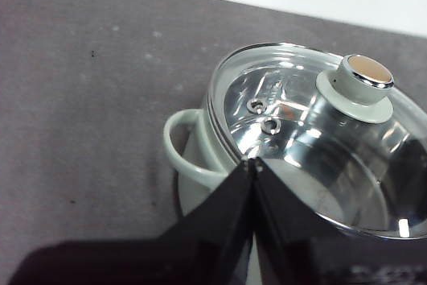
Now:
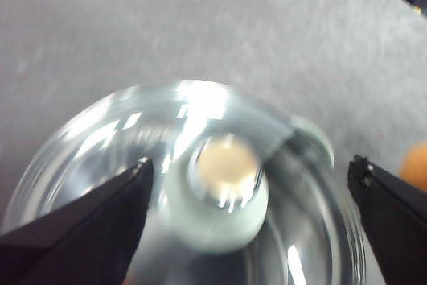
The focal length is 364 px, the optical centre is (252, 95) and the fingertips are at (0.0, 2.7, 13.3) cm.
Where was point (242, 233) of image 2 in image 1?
[372, 114]
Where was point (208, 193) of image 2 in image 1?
[355, 72]
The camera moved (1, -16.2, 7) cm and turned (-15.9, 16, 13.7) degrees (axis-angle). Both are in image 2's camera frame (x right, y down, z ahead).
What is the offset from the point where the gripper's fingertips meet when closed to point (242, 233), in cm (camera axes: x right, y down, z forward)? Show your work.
Match in image 1: (372, 114)
Lens distortion: small
Corrected for the turn = (372, 114) rotated by (15.9, -16, -13.7) degrees = (258, -3)
Parallax in y = -3 - 233 = -236 px
Pixels from centre = -3 - 95 = -98 px
Depth = (focal length * move down - pixels from centre * move ahead) / parallax = (364 * (-16.2) - (-98) * 7) / (-236) = (-5896.8 - (-686)) / (-236) = -5210.8 / (-236) = 22.1 cm
Right of the camera = (x - centre x) * depth / focal length = (242 - 252) * 22.1 / 364 = -0.6 cm
Down from the camera = (y - centre y) * depth / focal length = (233 - 95) * 22.1 / 364 = 8.4 cm
From the fingertips = (right, down, depth) - fingertips = (-0.6, 8.4, 22.1) - (0.0, 2.7, 13.3) = (-0.6, 5.7, 8.8) cm
Between the fingers? no
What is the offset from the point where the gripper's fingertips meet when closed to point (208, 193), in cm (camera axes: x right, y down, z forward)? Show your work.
Match in image 1: (355, 72)
Lens distortion: small
Corrected for the turn = (355, 72) rotated by (15.9, -16, -13.7) degrees = (233, -44)
Parallax in y = -44 - 193 = -237 px
Pixels from centre = -44 - 95 = -139 px
Depth = (focal length * move down - pixels from centre * move ahead) / parallax = (364 * (-16.2) - (-139) * 7) / (-237) = (-5896.8 - (-973)) / (-237) = -4923.8 / (-237) = 20.8 cm
Right of the camera = (x - centre x) * depth / focal length = (208 - 252) * 20.8 / 364 = -2.5 cm
Down from the camera = (y - centre y) * depth / focal length = (193 - 95) * 20.8 / 364 = 5.6 cm
From the fingertips = (right, down, depth) - fingertips = (-2.5, 5.6, 20.8) - (0.0, 2.7, 13.3) = (-2.5, 2.9, 7.5) cm
Between the fingers? no
